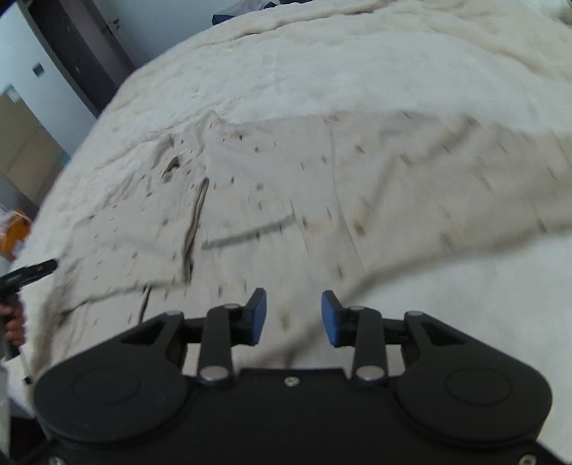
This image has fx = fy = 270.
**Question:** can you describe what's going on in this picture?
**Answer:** a black gripper with two blue-tipped fingers is held over a pale surface with a light beige piece of clothing lying across it. at the left edge there's part of another dark device, along with some blurry background items including something orange. patches of light and shadow fall across the cloth and the surface.

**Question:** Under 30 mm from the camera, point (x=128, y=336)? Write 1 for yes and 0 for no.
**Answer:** 0

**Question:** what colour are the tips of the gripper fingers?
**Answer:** blue

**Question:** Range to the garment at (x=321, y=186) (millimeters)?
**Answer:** 286

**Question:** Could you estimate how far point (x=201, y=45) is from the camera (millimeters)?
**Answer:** 860

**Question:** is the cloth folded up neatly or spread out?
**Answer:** it's spread out loosely, with some creases and folds in it.

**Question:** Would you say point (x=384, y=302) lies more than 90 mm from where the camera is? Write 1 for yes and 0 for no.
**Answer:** 1

